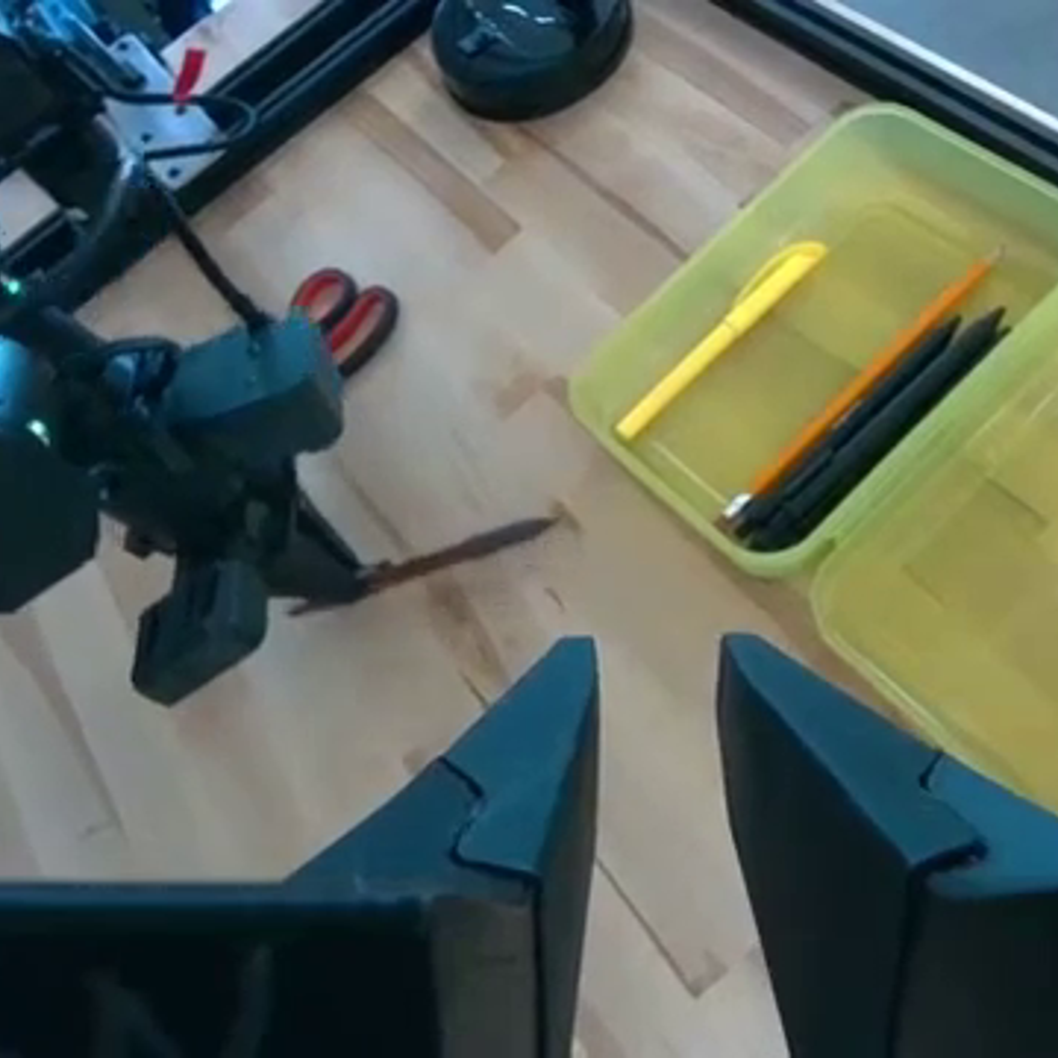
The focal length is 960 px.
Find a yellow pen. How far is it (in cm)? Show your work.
Position in the image: (803, 254)
Edges: (620, 435), (814, 242)
Apparent size = sqrt((814 - 620)^2 + (435 - 242)^2) = 274 px
True size: about 13.6 cm
Distance from the camera = focal length * true size / apparent size = 960 * 13.6 / 274 = 47.6 cm
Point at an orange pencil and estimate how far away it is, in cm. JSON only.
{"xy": [965, 283], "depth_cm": 44.3}
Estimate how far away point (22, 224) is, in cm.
67.1
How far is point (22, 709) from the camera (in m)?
0.505
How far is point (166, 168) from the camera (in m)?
0.630
